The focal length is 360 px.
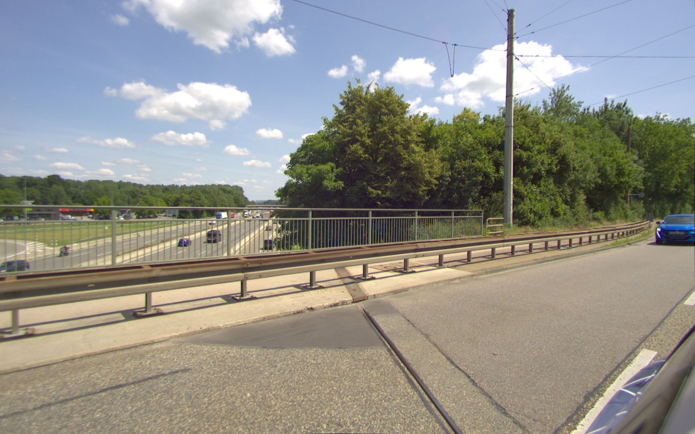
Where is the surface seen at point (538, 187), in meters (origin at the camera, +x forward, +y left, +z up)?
(22.76, -12.42, 1.54)

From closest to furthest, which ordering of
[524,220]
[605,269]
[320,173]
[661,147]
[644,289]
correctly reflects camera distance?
1. [644,289]
2. [605,269]
3. [320,173]
4. [524,220]
5. [661,147]

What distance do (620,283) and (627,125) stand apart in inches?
2371

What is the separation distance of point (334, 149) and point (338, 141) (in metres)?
1.51

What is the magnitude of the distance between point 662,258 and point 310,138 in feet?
55.9

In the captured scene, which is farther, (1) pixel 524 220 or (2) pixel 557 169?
(2) pixel 557 169

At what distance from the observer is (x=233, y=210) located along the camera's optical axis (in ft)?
29.3

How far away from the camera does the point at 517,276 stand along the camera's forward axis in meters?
8.45

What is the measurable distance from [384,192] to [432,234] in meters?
3.31

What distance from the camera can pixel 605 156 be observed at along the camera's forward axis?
33305 mm

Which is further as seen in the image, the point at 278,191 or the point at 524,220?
the point at 524,220

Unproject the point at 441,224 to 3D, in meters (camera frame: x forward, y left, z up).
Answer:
(18.22, -5.00, -0.55)

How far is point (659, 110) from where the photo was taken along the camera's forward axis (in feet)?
175

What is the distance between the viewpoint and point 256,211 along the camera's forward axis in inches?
367

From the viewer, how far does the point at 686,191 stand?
6540 cm

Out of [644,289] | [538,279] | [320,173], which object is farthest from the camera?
[320,173]

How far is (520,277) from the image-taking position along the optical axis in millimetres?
8182

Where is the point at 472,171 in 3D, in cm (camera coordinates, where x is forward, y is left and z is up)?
(2102, -758, 230)

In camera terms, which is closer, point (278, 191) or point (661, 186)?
point (278, 191)

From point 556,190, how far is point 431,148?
390 inches

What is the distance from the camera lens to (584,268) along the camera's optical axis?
9572 millimetres

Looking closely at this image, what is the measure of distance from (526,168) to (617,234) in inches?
227

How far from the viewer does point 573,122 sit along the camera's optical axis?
43.0m
